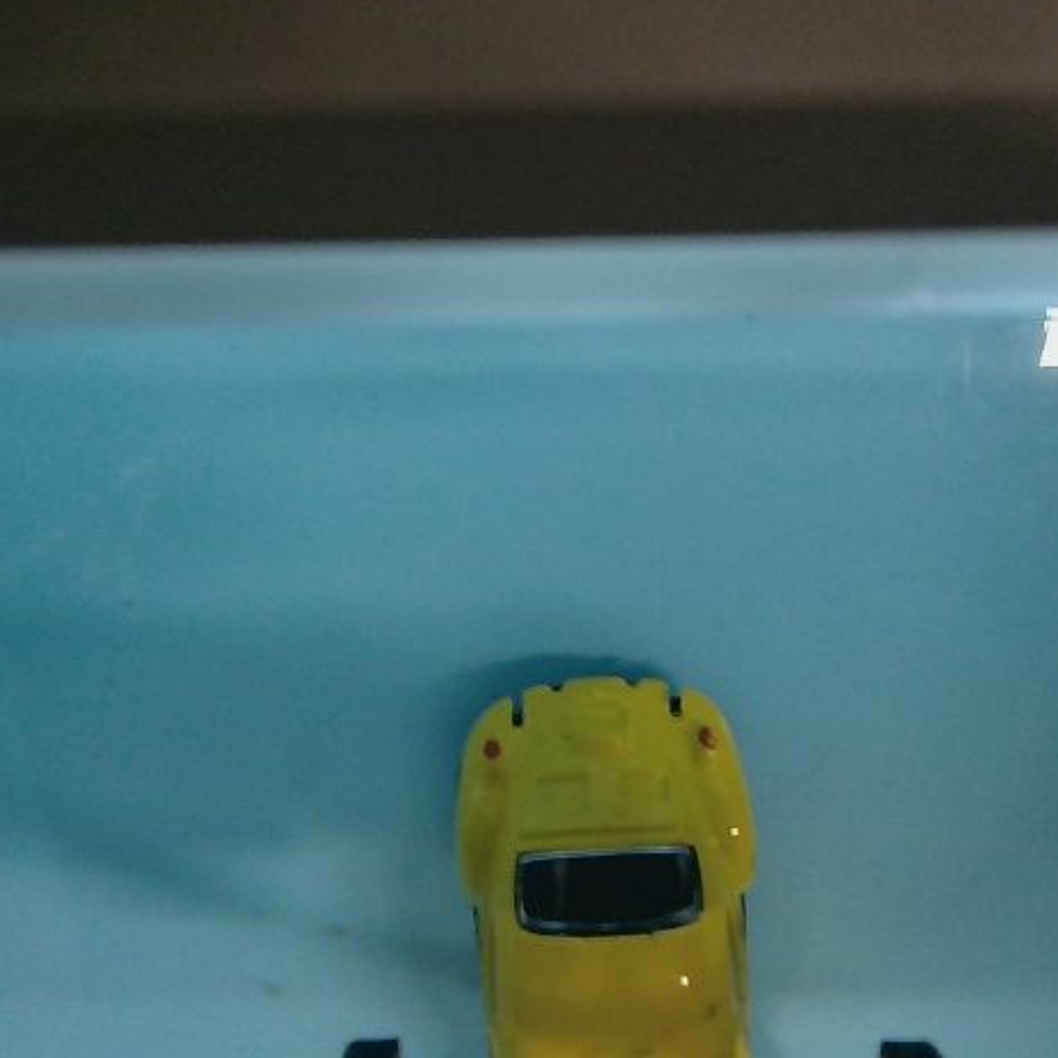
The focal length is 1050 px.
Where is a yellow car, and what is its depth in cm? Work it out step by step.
Pixel: (604, 827)
Endpoints: (460, 869), (754, 869)
Size in the image = 754 − 460 = 294 px
Actual size ≈ 4.4 cm
Distance from the camera = focal length × actual size / size in the image = 1050 × 4.4 / 294 = 15.7 cm
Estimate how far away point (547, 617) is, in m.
0.172
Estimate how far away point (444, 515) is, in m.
0.167
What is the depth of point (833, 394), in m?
0.159
